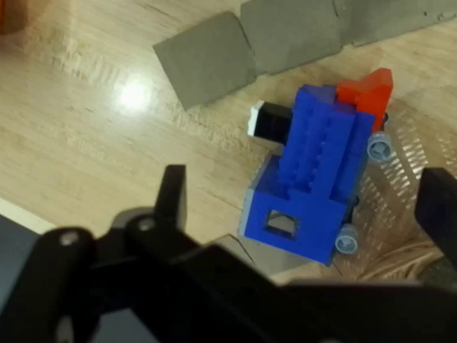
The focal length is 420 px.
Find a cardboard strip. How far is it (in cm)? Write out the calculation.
Position in the image: (289, 18)
Edge pixels: (248, 39), (334, 11)
Size in pixels = sqrt((334 - 248)^2 + (39 - 11)^2) = 90 px
True size: about 4.9 cm
Depth = focal length * true size / size in pixels = 420 * 4.9 / 90 = 22.9 cm
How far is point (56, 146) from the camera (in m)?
0.313
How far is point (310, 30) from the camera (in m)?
0.235
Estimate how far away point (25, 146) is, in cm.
32.0
